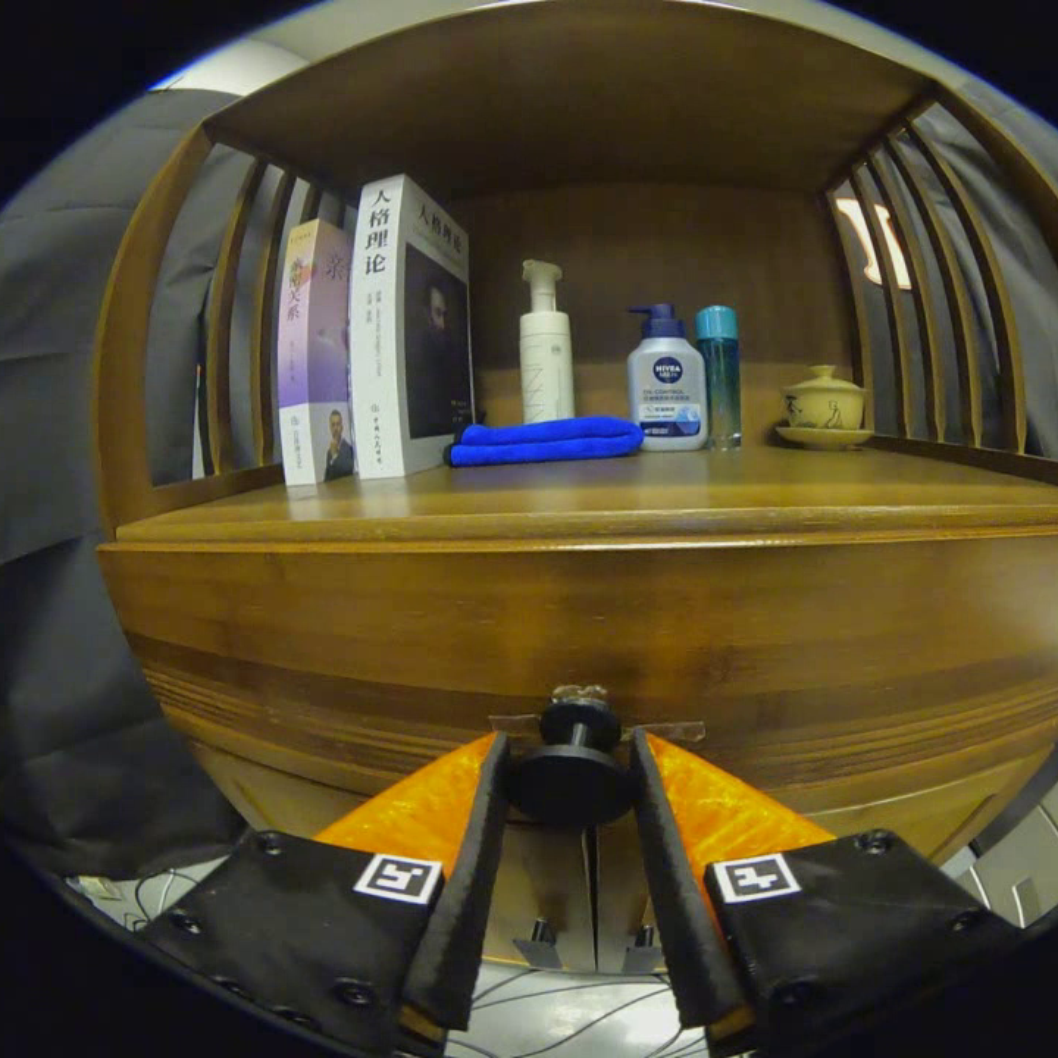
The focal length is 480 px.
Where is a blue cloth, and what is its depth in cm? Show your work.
Location: (572, 438)
Endpoints: (452, 446), (643, 434)
Apparent size = sqrt((643 - 452)**2 + (446 - 434)**2) = 191 px
True size ~ 13.4 cm
Depth = focal length * true size / apparent size = 480 * 13.4 / 191 = 33.7 cm
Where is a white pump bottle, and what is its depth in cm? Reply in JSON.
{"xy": [545, 362], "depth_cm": 36.0}
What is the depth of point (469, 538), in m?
0.150
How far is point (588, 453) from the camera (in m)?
0.324
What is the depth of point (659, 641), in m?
0.149
